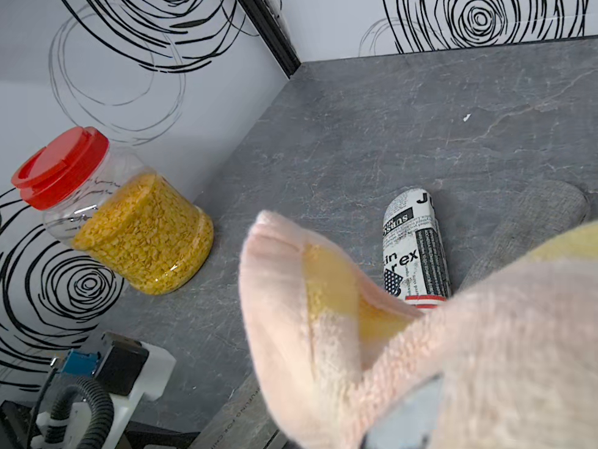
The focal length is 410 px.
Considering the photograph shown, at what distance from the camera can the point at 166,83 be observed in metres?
0.780

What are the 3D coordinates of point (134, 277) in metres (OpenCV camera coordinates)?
(-0.211, 0.068, 0.611)

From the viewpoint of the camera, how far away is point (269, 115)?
2.631ft

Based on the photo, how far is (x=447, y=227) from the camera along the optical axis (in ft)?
1.373

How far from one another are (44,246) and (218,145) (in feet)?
1.033

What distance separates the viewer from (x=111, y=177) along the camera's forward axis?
1.830 feet

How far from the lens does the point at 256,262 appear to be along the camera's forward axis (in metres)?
0.106

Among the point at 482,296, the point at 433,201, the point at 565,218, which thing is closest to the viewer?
the point at 482,296

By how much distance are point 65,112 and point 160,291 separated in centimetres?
29.2

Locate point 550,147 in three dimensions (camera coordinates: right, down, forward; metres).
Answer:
(0.270, -0.078, 0.397)

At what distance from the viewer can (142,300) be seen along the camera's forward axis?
67.0 cm

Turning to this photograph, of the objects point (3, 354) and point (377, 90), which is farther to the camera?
point (3, 354)

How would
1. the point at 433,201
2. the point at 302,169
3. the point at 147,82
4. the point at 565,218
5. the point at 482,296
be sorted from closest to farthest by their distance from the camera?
1. the point at 482,296
2. the point at 565,218
3. the point at 433,201
4. the point at 302,169
5. the point at 147,82

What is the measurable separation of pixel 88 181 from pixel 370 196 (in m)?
0.327

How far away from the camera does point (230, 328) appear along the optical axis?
52.4 cm

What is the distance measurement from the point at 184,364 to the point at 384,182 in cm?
32.1

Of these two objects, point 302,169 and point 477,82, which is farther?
point 302,169

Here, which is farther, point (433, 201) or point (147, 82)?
point (147, 82)

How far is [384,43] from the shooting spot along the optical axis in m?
0.727

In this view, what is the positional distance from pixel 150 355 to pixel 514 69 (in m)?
0.507

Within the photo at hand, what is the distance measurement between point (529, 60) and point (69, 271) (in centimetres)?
74.2

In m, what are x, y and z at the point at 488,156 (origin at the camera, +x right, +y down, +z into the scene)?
(0.220, -0.074, 0.441)

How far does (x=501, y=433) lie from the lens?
4.7cm
